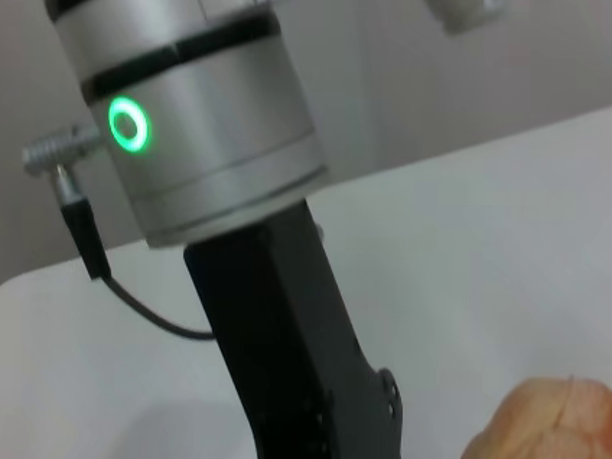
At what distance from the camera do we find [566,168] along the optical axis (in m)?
0.688

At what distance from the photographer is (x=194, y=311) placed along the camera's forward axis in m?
0.614

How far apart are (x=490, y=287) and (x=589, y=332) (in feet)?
0.252

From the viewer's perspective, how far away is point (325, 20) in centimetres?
126.3

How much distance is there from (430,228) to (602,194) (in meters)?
0.127

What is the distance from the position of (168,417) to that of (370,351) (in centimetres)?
12.7

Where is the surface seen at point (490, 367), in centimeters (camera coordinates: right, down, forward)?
(10.5, 7.9, 50.2)

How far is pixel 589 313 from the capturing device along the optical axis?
52.6 cm

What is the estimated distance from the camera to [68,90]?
1.253 meters

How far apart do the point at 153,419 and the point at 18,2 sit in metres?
0.833

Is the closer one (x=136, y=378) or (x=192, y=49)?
(x=192, y=49)

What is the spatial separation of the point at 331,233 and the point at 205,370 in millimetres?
169

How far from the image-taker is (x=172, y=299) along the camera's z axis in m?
0.633

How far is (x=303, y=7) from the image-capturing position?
4.100ft

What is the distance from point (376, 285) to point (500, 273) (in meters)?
0.083

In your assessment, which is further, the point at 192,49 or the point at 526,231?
the point at 526,231

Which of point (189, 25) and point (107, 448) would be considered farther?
point (107, 448)

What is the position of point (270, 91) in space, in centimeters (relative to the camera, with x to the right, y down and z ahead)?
(-1.1, -4.3, 26.9)

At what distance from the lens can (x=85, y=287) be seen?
67.0 centimetres

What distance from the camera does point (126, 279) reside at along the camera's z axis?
67.0 cm

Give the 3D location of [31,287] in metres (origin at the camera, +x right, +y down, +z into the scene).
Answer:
(-0.215, 0.046, 0.686)
